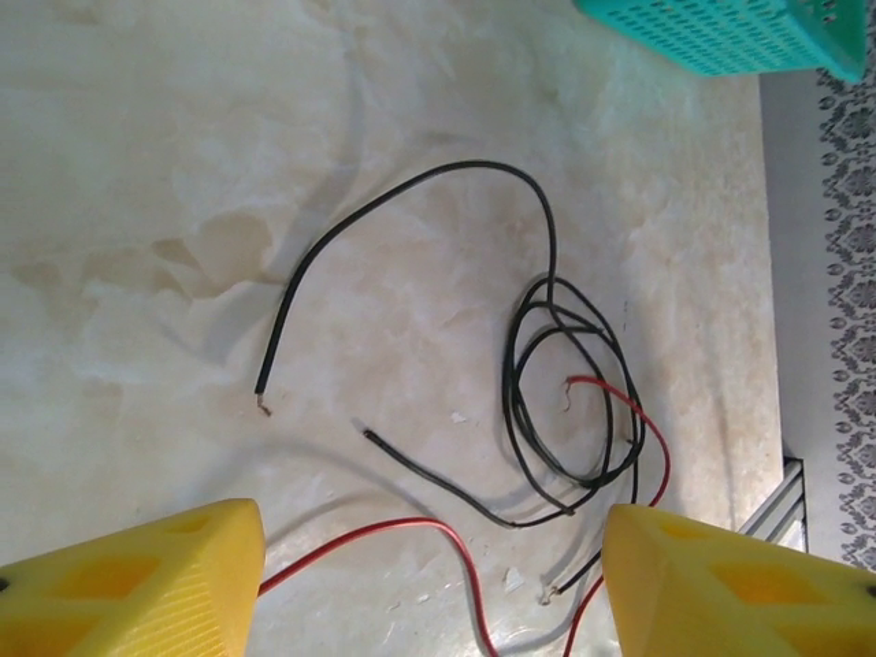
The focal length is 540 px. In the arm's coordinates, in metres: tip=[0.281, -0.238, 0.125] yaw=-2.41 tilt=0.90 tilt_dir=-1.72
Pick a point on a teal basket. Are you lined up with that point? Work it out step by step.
Teal basket: pixel (731, 37)
Where the gripper would land if it went straight down: (194, 453)
Error right in the picture: about 0.286 m
Error up in the picture: about 0.235 m
Picture right, in the arm's axes = (cos(yaw), sin(yaw)) = (cos(-2.41), sin(-2.41)) = (-0.744, -0.668)
Picture up, in the arm's axes = (-sin(yaw), cos(yaw)) = (0.668, -0.744)
Move = error right * picture right + error up * picture up = 0.286 * (-0.744, -0.668) + 0.235 * (0.668, -0.744) = (-0.056, -0.366) m
Target = tip + move = (0.281, -0.238) + (-0.056, -0.366) = (0.225, -0.604) m
Distance to move = sqrt((-0.056)^2 + (-0.366)^2) = 0.370 m
Lined up (within 0.02 m)? 0.370 >= 0.02, so no
